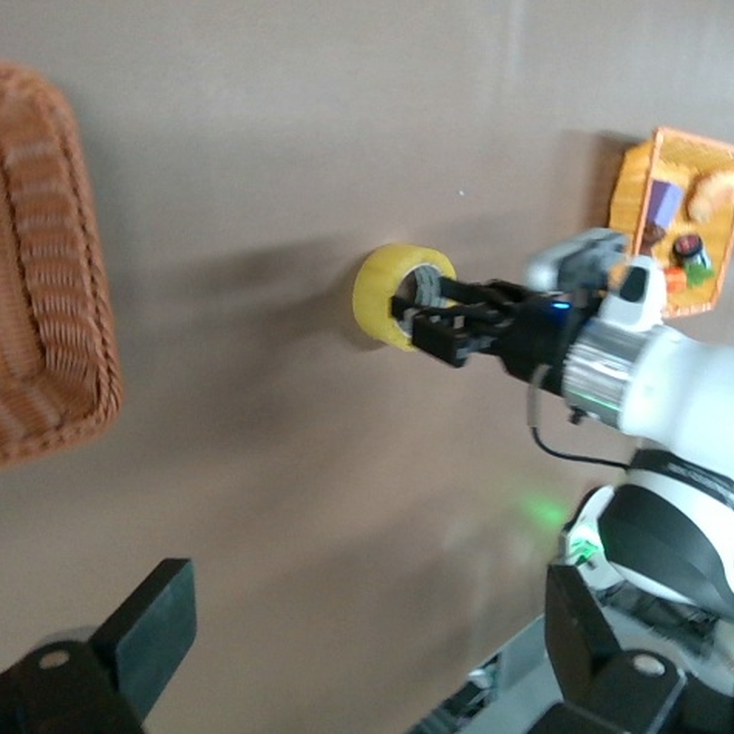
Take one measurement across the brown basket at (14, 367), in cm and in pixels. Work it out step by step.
Actual size ≈ 24.3 cm
Edges: (16, 67), (16, 460)
Size in pixels = 460 - 67 = 393 px
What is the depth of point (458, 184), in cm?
69.0
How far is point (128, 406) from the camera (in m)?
0.51
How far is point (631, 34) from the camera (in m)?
0.83
